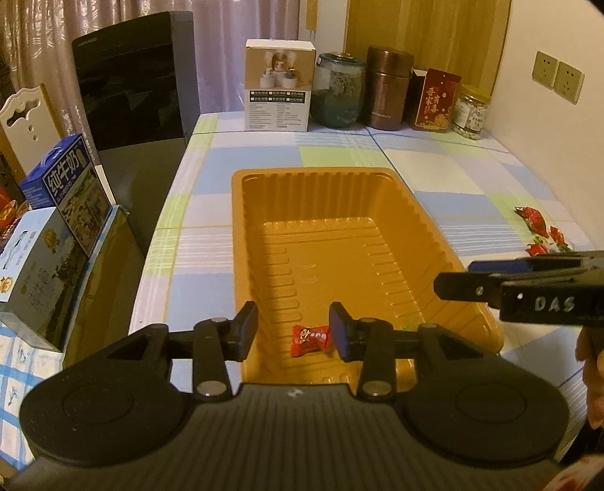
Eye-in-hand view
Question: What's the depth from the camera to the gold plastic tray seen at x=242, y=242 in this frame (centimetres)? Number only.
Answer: 24.5

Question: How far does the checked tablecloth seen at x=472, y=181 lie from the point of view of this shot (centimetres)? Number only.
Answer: 48.0

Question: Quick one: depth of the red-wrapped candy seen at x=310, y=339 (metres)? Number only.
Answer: 0.241

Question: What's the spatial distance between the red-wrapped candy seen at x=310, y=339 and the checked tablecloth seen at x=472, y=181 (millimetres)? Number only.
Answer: 467

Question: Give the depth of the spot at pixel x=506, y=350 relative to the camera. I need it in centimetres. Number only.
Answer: 23.6

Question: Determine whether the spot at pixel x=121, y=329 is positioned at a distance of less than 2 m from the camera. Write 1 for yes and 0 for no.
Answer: 1

